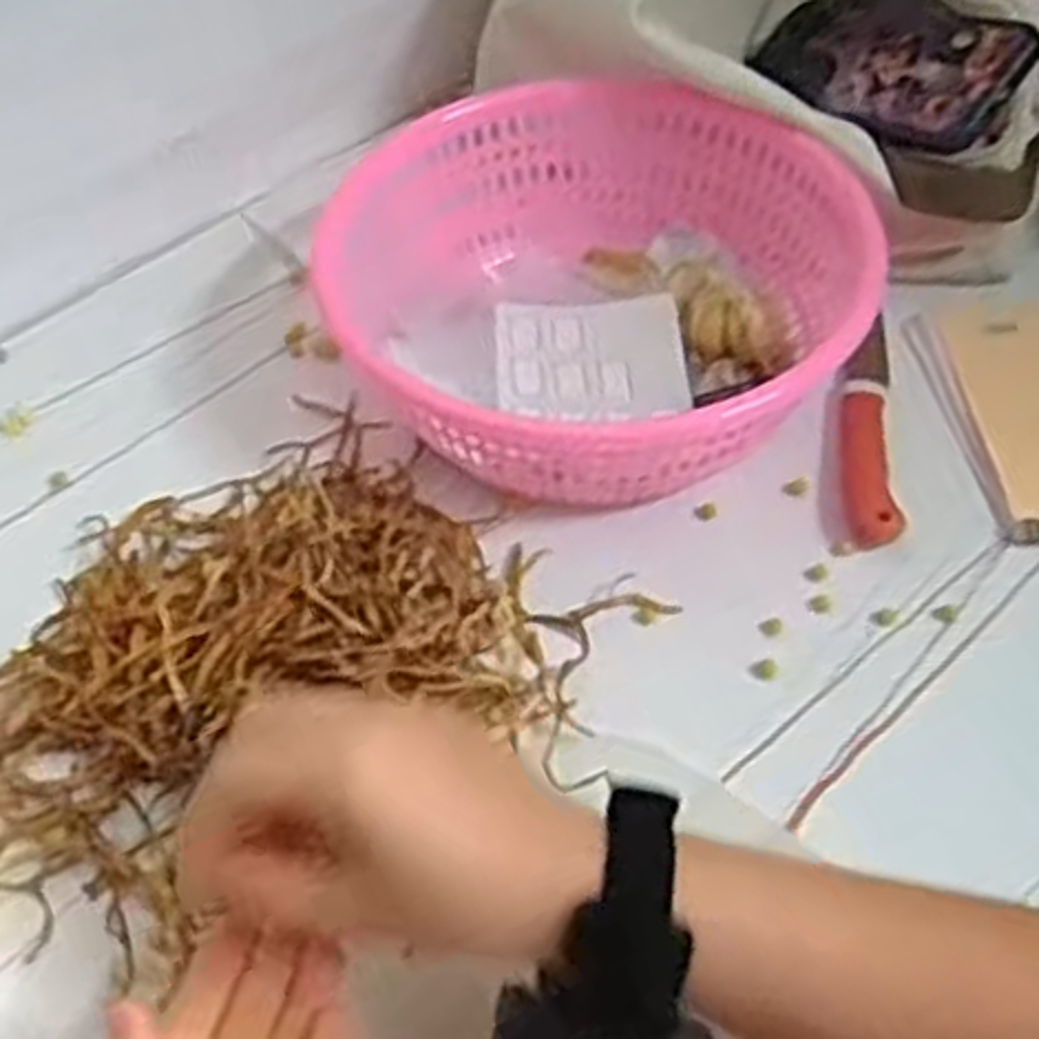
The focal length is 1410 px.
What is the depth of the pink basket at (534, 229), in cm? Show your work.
Edge pixels: (307, 276), (889, 276)
Real size ≈ 27.6 cm
Size in the image = 889 - 307 = 582 px
Depth = focal length · real size / size in the image = 1410 · 27.6 / 582 = 66.9 cm
